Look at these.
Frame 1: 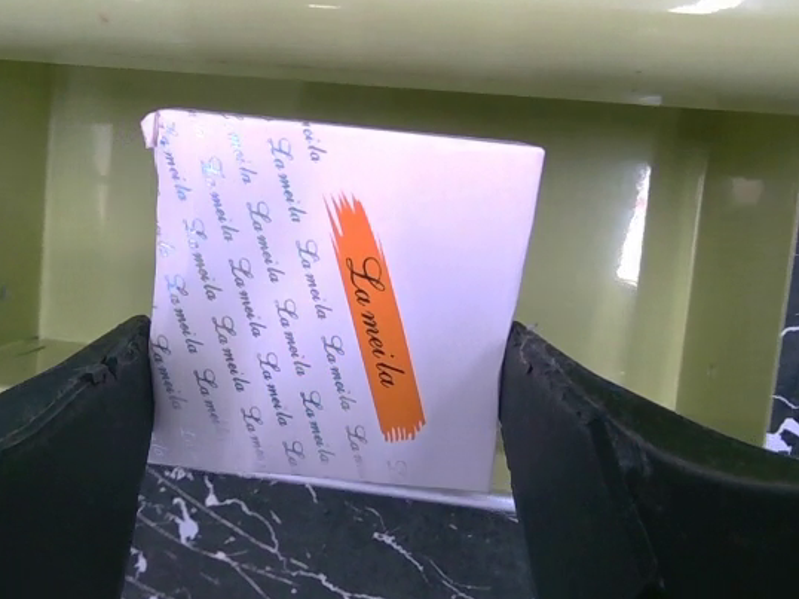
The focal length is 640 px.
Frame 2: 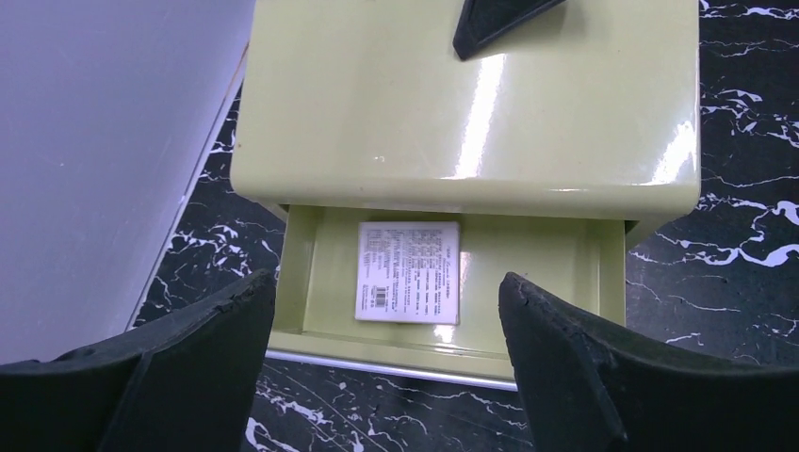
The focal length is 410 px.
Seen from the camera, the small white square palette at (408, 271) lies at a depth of 315 mm.
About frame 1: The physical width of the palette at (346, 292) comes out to 73 mm.
